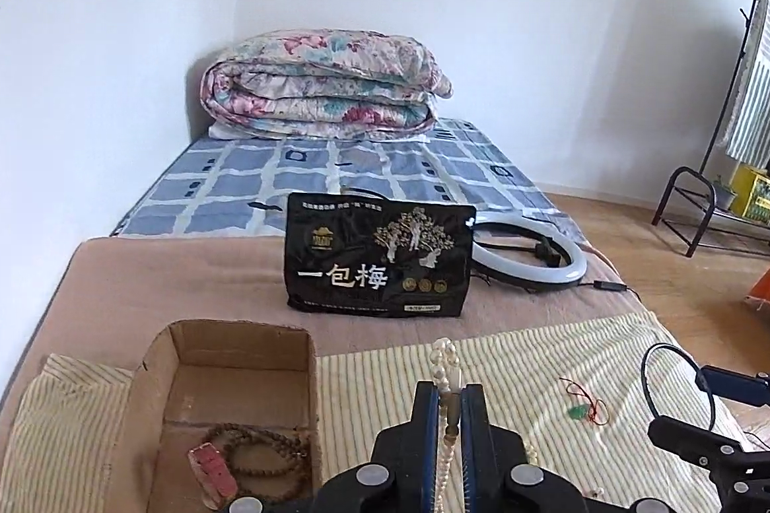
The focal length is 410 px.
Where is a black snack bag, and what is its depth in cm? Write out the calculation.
Location: (362, 255)
Edge pixels: (285, 250), (470, 262)
Size in pixels = √((470 − 285)² + (262 − 250)²) = 185 px
Real size ≈ 23.1 cm
Distance = focal length × real size / size in pixels = 410 × 23.1 / 185 = 51.2 cm
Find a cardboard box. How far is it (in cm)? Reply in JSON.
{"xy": [204, 374], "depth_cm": 37.5}
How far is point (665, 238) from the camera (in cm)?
187.7
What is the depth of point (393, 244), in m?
0.50
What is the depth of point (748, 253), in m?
2.04
